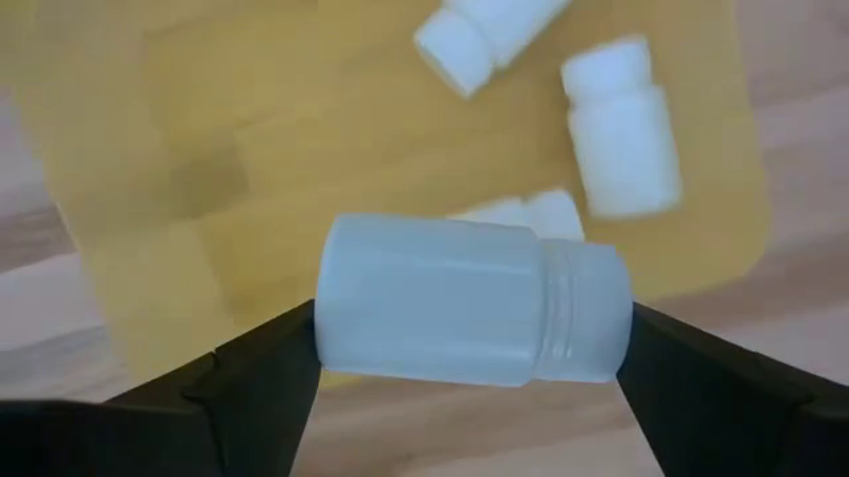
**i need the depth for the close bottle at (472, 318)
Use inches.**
3.6

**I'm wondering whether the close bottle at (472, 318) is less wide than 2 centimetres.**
Nope.

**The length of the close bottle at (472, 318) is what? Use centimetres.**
6.8

